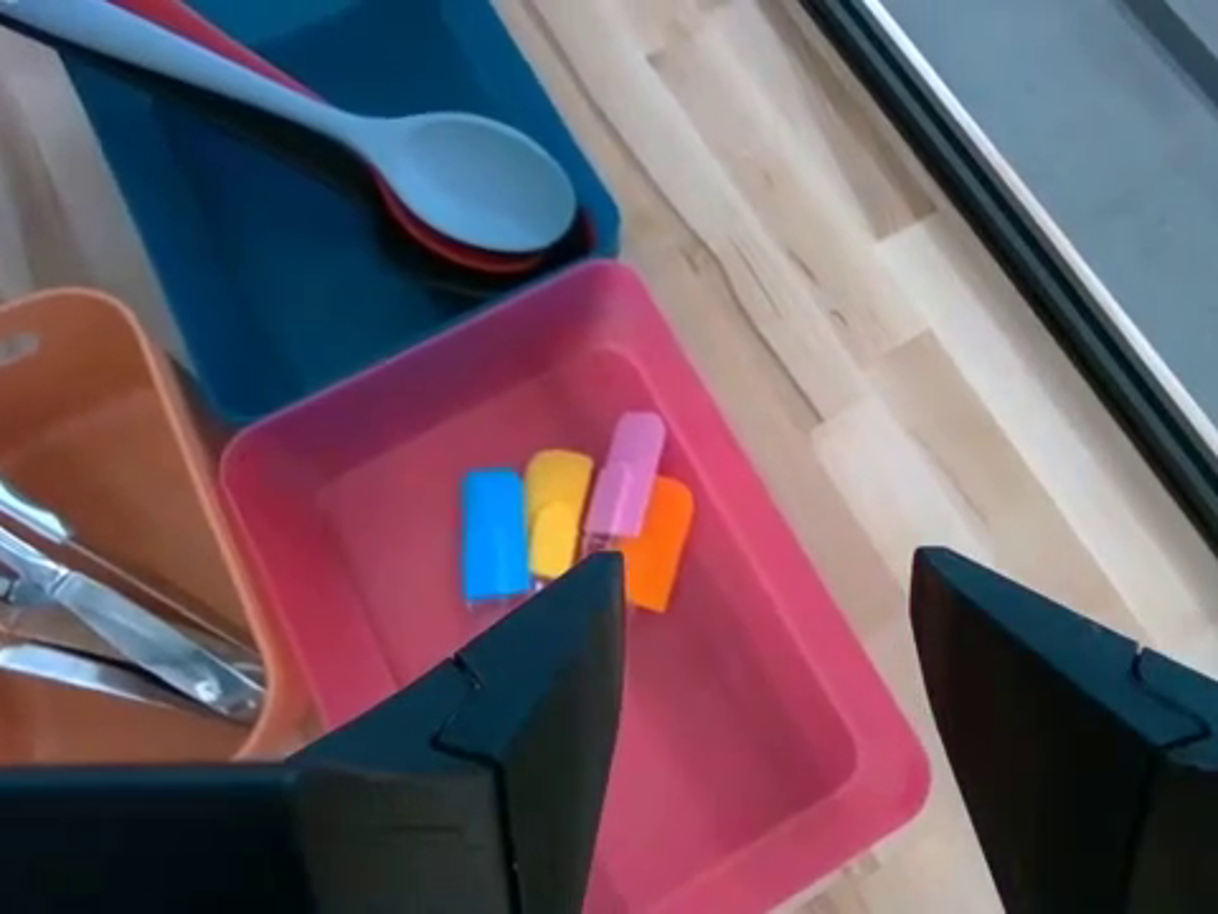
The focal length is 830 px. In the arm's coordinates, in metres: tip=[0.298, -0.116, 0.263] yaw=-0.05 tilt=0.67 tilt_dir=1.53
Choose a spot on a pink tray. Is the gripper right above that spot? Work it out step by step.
Pink tray: at (770, 778)
Going straight down, the gripper lands at: (735, 680)
Offset right in the image ≈ 0.015 m
Offset up in the image ≈ -0.041 m
Image right, in the arm's axes = (cos(yaw), sin(yaw)) = (cos(-0.05), sin(-0.05)) = (0.999, -0.050)
Image up, in the arm's axes = (-sin(yaw), cos(yaw)) = (0.050, 0.999)
Move = offset right × image right + offset up × image up = 0.015 × (0.999, -0.050) + (-0.041) × (0.050, 0.999) = (0.013, -0.042) m
New position = tip + move = (0.298, -0.116) + (0.013, -0.042) = (0.311, -0.158) m
Distance to move = √(0.013² + (-0.042)²) = 0.044 m
Lined up (within 0.02 m)? 0.044 ≥ 0.02, so no
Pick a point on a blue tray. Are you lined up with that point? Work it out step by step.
Blue tray: at (295, 303)
Going straight down, the gripper lands at: (735, 680)
Offset right in the image ≈ -0.220 m
Offset up in the image ≈ 0.180 m
Image right, in the arm's axes = (cos(yaw), sin(yaw)) = (cos(-0.05), sin(-0.05)) = (0.999, -0.050)
Image up, in the arm's axes = (-sin(yaw), cos(yaw)) = (0.050, 0.999)
Move = offset right × image right + offset up × image up = -0.220 × (0.999, -0.050) + 0.180 × (0.050, 0.999) = (-0.211, 0.191) m
New position = tip + move = (0.298, -0.116) + (-0.211, 0.191) = (0.087, 0.075) m
Distance to move = √((-0.211)² + 0.191²) = 0.285 m
Lined up (within 0.02 m)? 0.285 ≥ 0.02, so no
